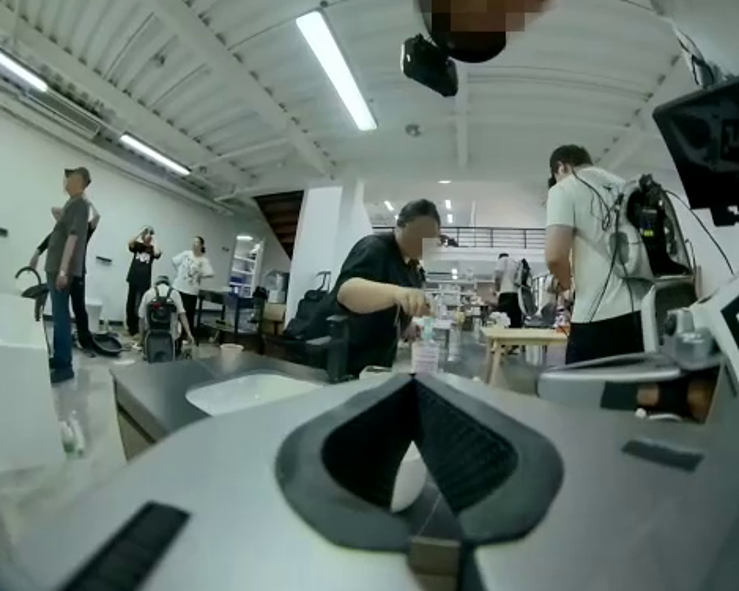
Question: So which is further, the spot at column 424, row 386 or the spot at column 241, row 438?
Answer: The spot at column 424, row 386

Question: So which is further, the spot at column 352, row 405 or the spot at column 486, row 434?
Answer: The spot at column 352, row 405

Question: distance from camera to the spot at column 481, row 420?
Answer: 6.7 cm

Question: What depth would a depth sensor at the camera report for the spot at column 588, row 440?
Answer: 4.6 cm

